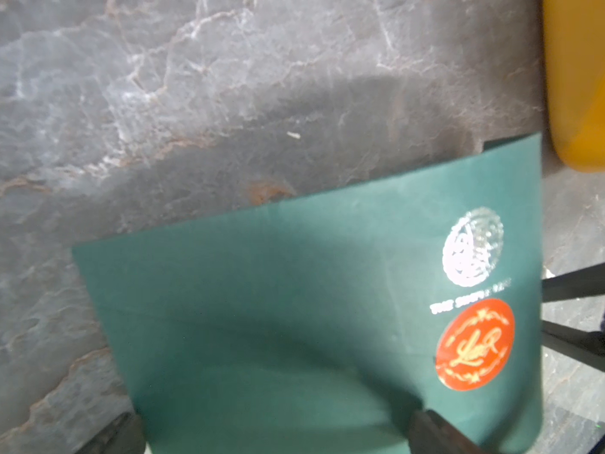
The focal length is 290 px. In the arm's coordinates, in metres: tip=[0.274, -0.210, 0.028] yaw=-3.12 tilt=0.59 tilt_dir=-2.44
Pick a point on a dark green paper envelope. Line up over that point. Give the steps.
Dark green paper envelope: at (274, 328)
Spot straight below the gripper: (275, 423)
Offset right in the image ≈ -0.001 m
Offset up in the image ≈ 0.031 m
Image right, in the arm's axes = (cos(yaw), sin(yaw)) = (cos(-3.12), sin(-3.12)) = (-1.000, -0.022)
Image up, in the arm's axes = (-sin(yaw), cos(yaw)) = (0.022, -1.000)
Move = offset right × image right + offset up × image up = -0.001 × (-1.000, -0.022) + 0.031 × (0.022, -1.000) = (0.002, -0.031) m
Target = tip + move = (0.274, -0.210) + (0.002, -0.031) = (0.276, -0.241) m
Length of the move = √(0.002² + (-0.031)²) = 0.031 m
Already lined up (within 0.02 m)? 0.031 ≥ 0.02, so no
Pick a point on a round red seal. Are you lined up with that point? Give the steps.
Round red seal: at (477, 339)
Spot straight below the gripper: (275, 423)
Offset right in the image ≈ 0.067 m
Offset up in the image ≈ 0.024 m
Image right, in the arm's axes = (cos(yaw), sin(yaw)) = (cos(-3.12), sin(-3.12)) = (-1.000, -0.022)
Image up, in the arm's axes = (-sin(yaw), cos(yaw)) = (0.022, -1.000)
Move = offset right × image right + offset up × image up = 0.067 × (-1.000, -0.022) + 0.024 × (0.022, -1.000) = (-0.066, -0.025) m
Target = tip + move = (0.274, -0.210) + (-0.066, -0.025) = (0.208, -0.235) m
Length of the move = √((-0.066)² + (-0.025)²) = 0.071 m
Lined up (within 0.02 m)? 0.071 ≥ 0.02, so no
